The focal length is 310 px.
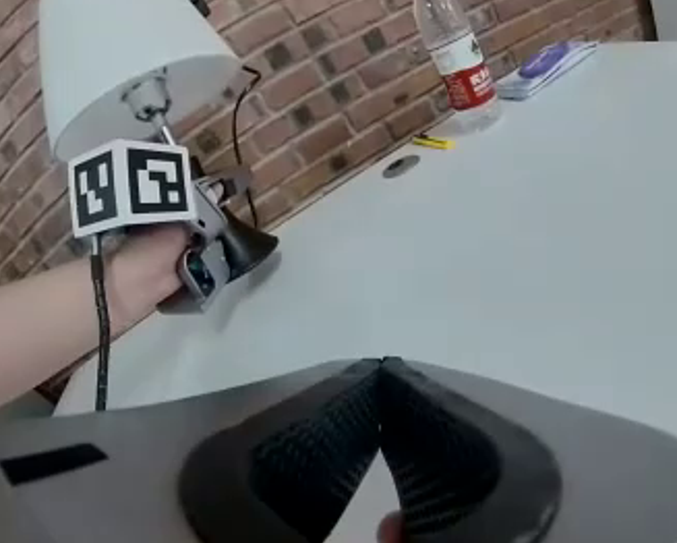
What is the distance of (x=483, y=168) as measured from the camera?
297 mm

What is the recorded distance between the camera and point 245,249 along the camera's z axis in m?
0.34

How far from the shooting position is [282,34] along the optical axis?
1.491ft

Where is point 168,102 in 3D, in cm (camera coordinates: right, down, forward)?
(-19.9, -17.9, 30.5)

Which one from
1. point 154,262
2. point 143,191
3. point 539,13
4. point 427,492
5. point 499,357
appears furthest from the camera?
point 539,13

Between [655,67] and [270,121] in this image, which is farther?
[270,121]

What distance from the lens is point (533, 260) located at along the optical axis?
192 millimetres

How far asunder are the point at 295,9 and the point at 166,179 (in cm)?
43.6

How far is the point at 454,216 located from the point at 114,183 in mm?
279

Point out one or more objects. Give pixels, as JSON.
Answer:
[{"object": "lamp", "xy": [135, 46]}]

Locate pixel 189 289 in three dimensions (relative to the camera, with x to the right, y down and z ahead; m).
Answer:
(-0.145, 0.021, 0.303)

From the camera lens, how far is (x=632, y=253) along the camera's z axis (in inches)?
5.74

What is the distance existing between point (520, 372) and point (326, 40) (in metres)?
0.58

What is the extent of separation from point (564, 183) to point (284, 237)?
13.85 inches

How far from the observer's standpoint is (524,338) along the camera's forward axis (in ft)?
0.54

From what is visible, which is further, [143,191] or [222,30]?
[222,30]

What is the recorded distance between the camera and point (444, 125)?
0.44m

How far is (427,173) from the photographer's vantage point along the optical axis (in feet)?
1.17
